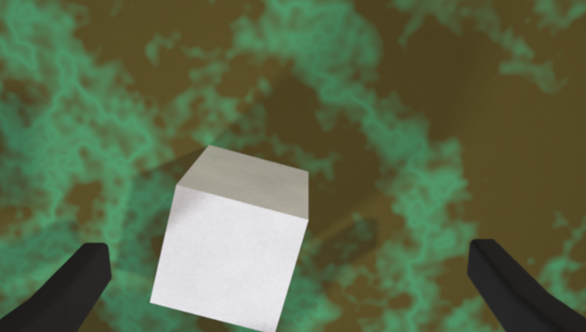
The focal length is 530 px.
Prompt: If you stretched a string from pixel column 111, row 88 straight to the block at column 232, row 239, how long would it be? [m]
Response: 0.081

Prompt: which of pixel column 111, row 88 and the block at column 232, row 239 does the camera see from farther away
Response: pixel column 111, row 88

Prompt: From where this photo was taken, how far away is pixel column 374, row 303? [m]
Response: 0.215

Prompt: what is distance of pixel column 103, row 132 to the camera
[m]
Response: 0.200

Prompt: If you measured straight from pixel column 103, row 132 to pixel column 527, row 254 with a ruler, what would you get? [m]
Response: 0.168

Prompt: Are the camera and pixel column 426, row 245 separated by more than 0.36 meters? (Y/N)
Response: N

